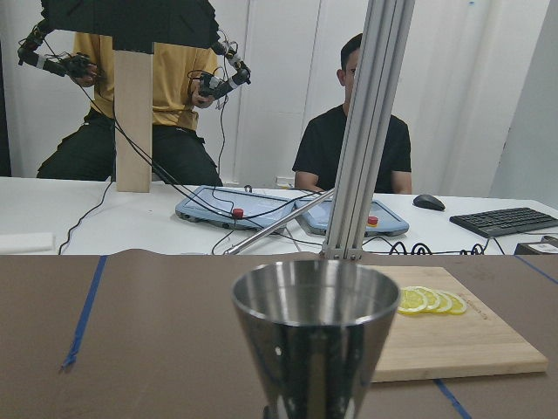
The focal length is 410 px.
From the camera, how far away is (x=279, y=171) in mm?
2697

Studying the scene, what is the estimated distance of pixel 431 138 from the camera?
2671 mm

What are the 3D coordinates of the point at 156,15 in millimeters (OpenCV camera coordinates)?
(-320, -511, 1053)

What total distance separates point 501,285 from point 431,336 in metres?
0.279

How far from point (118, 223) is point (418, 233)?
821 mm

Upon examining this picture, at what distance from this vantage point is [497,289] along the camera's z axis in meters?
0.698

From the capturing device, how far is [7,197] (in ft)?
3.474

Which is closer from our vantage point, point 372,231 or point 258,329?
point 258,329

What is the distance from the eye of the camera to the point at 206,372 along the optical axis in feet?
1.425

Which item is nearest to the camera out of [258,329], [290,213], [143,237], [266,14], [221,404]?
[258,329]

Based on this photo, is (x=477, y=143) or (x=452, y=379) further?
(x=477, y=143)

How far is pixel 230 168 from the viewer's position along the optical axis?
261.3 cm

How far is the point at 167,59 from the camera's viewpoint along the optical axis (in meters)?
1.540

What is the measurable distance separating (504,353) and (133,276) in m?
0.507

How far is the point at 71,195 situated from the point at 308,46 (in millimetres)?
1806

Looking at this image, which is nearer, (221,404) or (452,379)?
(221,404)

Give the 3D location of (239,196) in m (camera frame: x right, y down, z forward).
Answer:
(-0.118, -0.044, 1.186)

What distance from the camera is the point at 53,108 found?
2.198 metres

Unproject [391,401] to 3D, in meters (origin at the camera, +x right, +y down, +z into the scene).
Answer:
(0.119, 0.200, 0.429)

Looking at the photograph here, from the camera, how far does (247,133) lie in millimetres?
2553

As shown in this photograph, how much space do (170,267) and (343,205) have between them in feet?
0.974

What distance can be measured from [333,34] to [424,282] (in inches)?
85.58

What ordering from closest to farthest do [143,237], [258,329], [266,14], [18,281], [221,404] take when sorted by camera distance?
[258,329]
[221,404]
[18,281]
[143,237]
[266,14]
